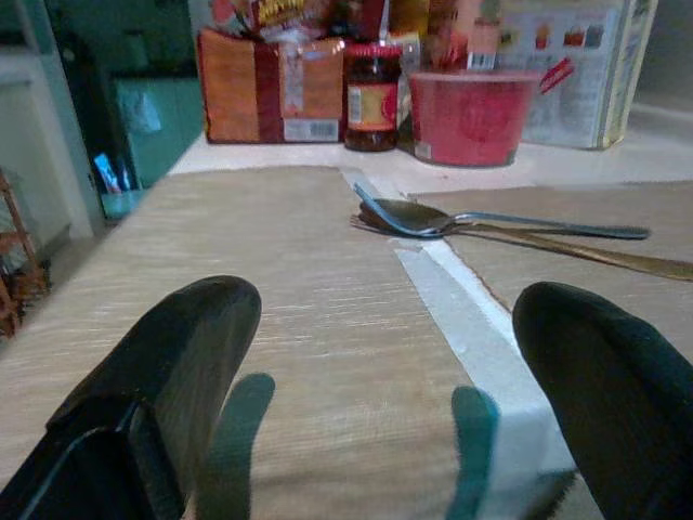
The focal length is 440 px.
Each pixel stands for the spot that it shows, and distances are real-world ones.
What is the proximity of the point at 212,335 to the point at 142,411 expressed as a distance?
24 millimetres

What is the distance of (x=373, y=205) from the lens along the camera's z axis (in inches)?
11.39

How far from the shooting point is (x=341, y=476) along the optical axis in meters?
0.142

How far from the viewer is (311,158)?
467 mm

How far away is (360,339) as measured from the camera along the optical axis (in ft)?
0.600

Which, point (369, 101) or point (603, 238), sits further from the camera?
point (369, 101)

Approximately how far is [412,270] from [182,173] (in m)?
0.269

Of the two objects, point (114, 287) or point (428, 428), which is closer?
point (428, 428)

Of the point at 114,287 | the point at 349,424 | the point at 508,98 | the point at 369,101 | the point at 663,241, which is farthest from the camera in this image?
the point at 369,101

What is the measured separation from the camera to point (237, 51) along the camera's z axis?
1.570 ft

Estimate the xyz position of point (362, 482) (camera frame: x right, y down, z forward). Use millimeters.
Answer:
(4, 73, 144)

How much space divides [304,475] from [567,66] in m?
0.485

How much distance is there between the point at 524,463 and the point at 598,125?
16.94 inches

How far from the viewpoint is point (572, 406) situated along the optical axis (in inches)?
3.22

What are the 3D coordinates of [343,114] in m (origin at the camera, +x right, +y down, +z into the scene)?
(-0.007, -0.168, 0.513)

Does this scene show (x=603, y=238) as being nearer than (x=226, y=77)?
Yes

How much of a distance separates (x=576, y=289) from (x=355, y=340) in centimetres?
10.5

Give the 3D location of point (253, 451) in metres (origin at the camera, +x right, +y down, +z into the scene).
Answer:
(-0.030, 0.060, 0.138)

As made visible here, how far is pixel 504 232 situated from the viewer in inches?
10.96

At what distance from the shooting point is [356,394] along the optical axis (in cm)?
15.5

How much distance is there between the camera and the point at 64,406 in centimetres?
6.0

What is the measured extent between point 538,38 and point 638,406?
503 mm

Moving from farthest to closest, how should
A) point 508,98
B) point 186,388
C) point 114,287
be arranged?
point 508,98 → point 114,287 → point 186,388
